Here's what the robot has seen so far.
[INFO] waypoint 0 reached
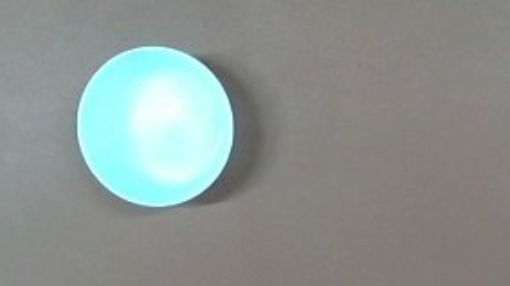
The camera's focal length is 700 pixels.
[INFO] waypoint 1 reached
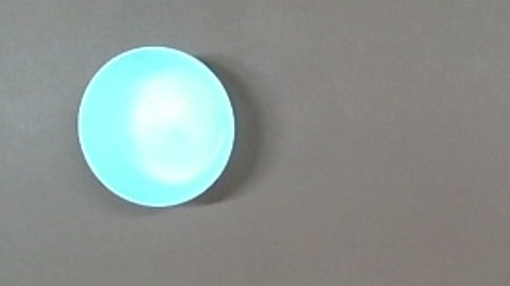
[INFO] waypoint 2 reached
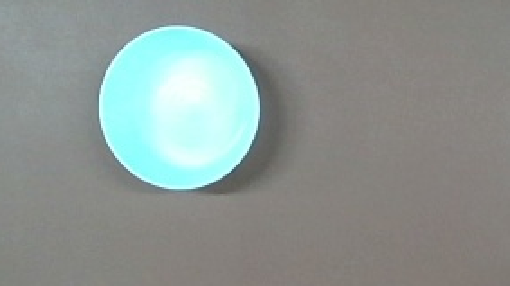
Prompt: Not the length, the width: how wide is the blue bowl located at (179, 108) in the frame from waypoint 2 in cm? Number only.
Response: 12.3

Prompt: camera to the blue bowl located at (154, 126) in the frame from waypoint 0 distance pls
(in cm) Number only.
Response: 56.1

